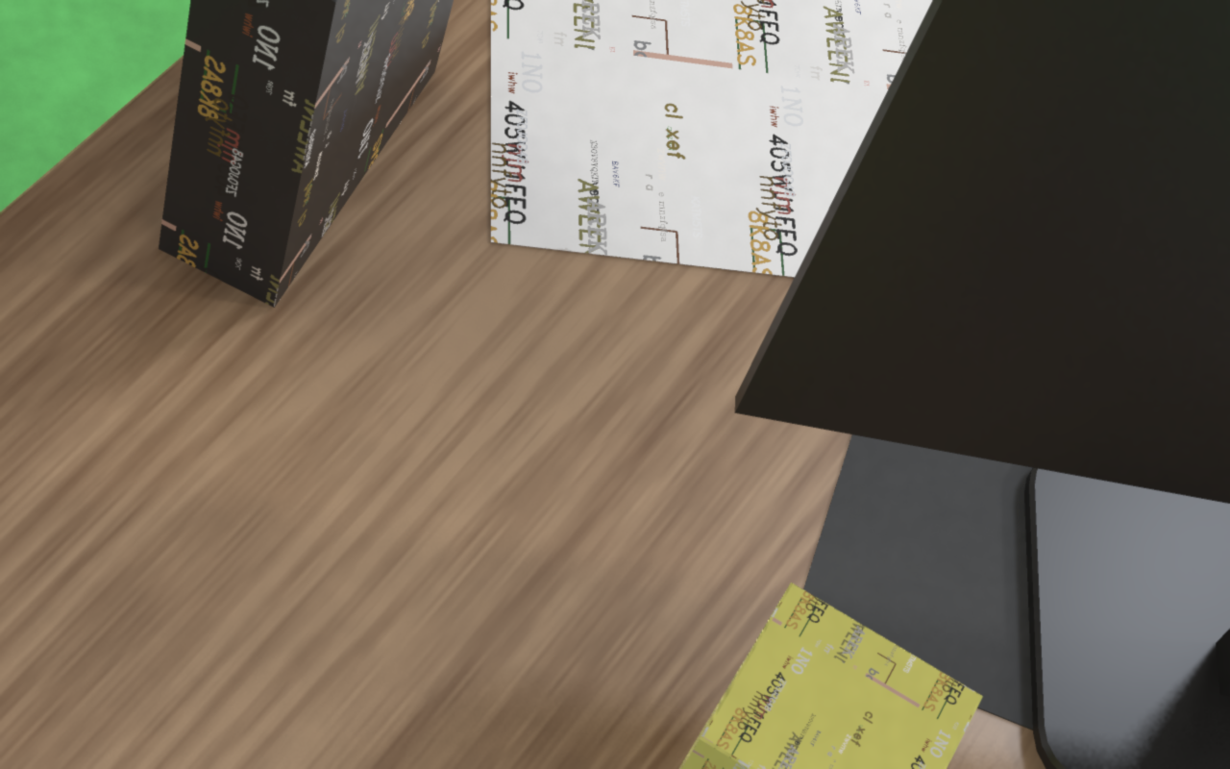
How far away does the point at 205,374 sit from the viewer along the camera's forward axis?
3.400 ft

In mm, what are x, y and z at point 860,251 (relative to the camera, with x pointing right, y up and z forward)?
(86, 46, 856)

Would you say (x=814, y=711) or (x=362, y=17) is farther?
(x=362, y=17)

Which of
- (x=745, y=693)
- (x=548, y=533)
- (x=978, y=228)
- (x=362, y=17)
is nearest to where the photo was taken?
(x=745, y=693)

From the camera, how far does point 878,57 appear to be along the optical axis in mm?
1225

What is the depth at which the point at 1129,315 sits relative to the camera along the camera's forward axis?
0.878 m

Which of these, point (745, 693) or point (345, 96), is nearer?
point (745, 693)

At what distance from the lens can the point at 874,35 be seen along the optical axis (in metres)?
1.233

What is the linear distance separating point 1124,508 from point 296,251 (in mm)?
383

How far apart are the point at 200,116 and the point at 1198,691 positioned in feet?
1.588

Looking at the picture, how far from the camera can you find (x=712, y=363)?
110.0 centimetres

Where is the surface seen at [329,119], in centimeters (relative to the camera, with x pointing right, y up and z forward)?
(-11.5, 10.6, 98.5)

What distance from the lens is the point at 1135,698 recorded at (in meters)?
1.041

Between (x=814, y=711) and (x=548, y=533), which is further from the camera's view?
(x=548, y=533)

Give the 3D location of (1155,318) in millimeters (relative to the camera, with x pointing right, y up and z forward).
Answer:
(193, 24, 878)

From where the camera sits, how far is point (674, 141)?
1.164 meters

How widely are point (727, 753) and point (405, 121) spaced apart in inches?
17.87

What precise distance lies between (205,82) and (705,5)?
0.332 m

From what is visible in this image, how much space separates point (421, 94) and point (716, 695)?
32.5cm

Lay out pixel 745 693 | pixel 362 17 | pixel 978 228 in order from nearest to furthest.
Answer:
pixel 745 693, pixel 978 228, pixel 362 17

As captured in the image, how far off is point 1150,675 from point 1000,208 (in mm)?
301

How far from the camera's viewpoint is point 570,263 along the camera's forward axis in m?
1.112

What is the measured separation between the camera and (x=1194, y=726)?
1041 mm
